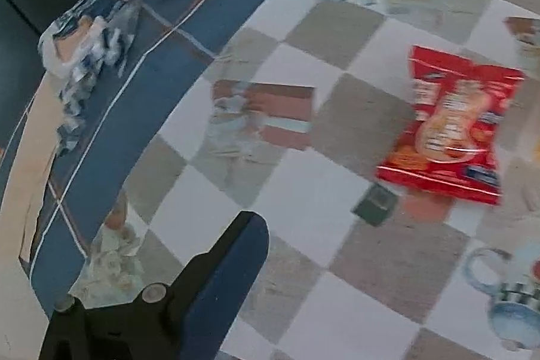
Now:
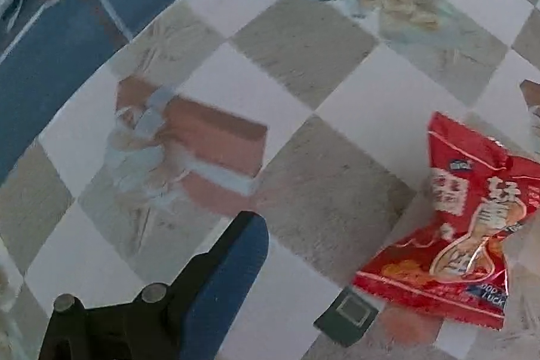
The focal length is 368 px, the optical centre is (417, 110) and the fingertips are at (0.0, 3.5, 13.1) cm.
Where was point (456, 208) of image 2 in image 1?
[428, 100]
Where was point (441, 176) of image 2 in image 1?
[416, 83]
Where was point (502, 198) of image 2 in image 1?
[467, 91]
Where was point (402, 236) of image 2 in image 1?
[401, 131]
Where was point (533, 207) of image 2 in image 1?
[498, 96]
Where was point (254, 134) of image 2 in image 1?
[306, 94]
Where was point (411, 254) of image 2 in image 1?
[405, 140]
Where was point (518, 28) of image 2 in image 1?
out of view
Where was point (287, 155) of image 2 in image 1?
[329, 102]
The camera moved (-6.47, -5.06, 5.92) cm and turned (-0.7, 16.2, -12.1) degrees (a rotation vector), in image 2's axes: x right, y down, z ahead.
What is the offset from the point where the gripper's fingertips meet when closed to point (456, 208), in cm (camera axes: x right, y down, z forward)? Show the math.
Same point in image 1: (428, 100)
Lens distortion: small
Without the rotation = (428, 100) rotated by (0.7, -16.2, 12.1) degrees = (325, 86)
Parallax in x = 325 − 456 = -131 px
Pixels from centre = 325 − 417 = -92 px
Depth = (focal length × move right − pixels from centre × move ahead) / parallax = (368 × (-6.47) − (-92) × 5.92) / (-131) = (-2380.96 − (-544.64)) / (-131) = -1836.32 / (-131) = 14.0 cm
Right of the camera = (x − centre x) × depth / focal length = (456 − 417) × 14.0 / 368 = 1.5 cm
Down from the camera = (y − centre y) × depth / focal length = (208 − 110) × 14.0 / 368 = 3.7 cm
Offset = (right, down, depth) − fingertips = (1.5, 3.7, 14.0) − (0.0, 3.5, 13.1) = (1.5, 0.2, 0.9) cm
Is that point where the fingertips would close? maybe
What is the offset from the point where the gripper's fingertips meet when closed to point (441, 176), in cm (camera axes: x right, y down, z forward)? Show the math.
Same point in image 1: (416, 83)
Lens distortion: small
Without the rotation = (416, 83) rotated by (0.7, -16.2, 12.1) degrees = (316, 66)
Parallax in x = 316 − 441 = -125 px
Pixels from centre = 316 − 417 = -101 px
Depth = (focal length × move right − pixels from centre × move ahead) / parallax = (368 × (-6.47) − (-101) × 5.92) / (-125) = (-2380.96 − (-597.92)) / (-125) = -1783.04 / (-125) = 14.3 cm
Right of the camera = (x − centre x) × depth / focal length = (441 − 417) × 14.3 / 368 = 0.9 cm
Down from the camera = (y − centre y) × depth / focal length = (176 − 110) × 14.3 / 368 = 2.6 cm
Offset = (right, down, depth) − fingertips = (0.9, 2.6, 14.3) − (0.0, 3.5, 13.1) = (0.9, -0.9, 1.2) cm
Is that point where the fingertips would close? maybe
